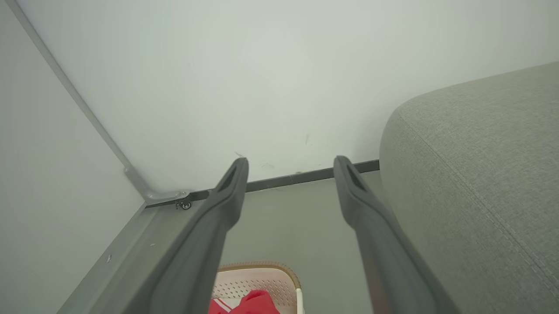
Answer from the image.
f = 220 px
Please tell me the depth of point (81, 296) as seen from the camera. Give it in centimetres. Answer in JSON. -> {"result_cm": 64.9}
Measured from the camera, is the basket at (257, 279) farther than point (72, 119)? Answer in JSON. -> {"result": false}
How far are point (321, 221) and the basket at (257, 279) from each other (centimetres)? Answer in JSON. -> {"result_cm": 30.7}
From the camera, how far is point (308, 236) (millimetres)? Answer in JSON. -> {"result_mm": 690}
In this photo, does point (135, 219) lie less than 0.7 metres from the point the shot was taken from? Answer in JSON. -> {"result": false}
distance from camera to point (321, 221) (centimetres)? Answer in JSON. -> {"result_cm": 72.3}
